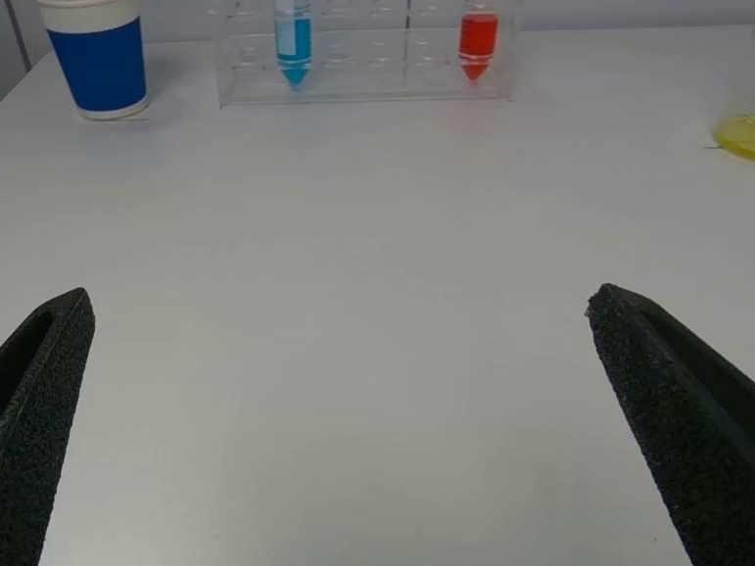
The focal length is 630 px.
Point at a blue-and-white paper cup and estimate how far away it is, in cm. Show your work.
Location: (85, 51)
Opposite edges: (55, 50), (142, 44)
Size in pixels = sqrt((142 - 55)**2 + (50 - 44)**2) = 87 px
Real size ~ 6.5 cm
Depth = focal length * real size / size in pixels = 630 * 6.5 / 87 = 47.1 cm
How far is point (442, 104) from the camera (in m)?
0.509
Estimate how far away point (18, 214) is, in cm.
41.5
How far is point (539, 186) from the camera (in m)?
0.409
